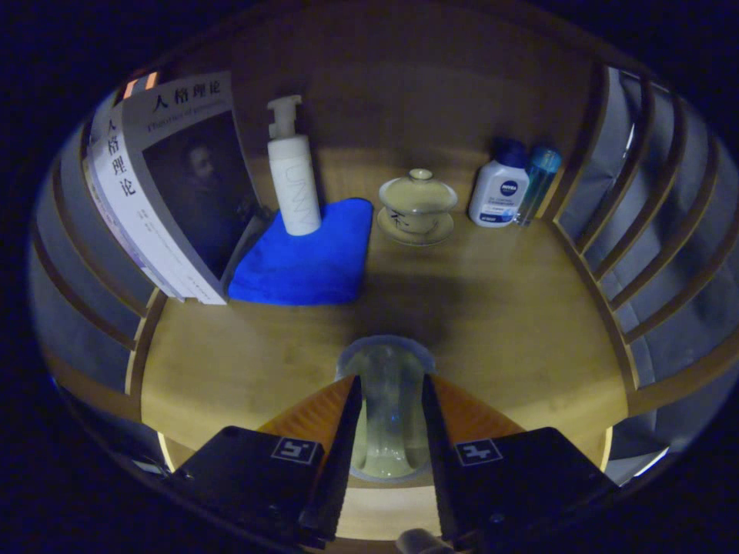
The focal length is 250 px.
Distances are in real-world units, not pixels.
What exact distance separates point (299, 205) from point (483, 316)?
22.1 centimetres

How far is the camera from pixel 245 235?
27.2 centimetres

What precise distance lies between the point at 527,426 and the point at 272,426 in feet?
0.581

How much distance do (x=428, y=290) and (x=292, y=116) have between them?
24.0cm

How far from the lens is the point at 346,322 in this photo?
0.667ft

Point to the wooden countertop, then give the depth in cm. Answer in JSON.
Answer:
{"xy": [516, 323], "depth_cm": 19.0}

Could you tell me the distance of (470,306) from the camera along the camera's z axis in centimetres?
20.6

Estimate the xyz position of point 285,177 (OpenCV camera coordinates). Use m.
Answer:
(-0.086, -0.114, 0.220)

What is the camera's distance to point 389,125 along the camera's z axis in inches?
8.22

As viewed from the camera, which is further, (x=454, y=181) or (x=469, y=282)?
(x=454, y=181)

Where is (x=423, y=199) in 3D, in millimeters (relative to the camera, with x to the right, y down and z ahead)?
(49, -83, 218)

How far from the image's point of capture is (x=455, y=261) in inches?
9.60

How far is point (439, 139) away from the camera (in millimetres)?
219

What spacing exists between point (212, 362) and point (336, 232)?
19.3cm

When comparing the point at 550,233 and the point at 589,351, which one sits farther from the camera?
the point at 550,233

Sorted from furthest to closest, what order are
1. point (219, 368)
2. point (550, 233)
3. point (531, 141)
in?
point (550, 233) > point (531, 141) > point (219, 368)

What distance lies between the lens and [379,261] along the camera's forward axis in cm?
24.7

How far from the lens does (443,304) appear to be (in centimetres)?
21.0
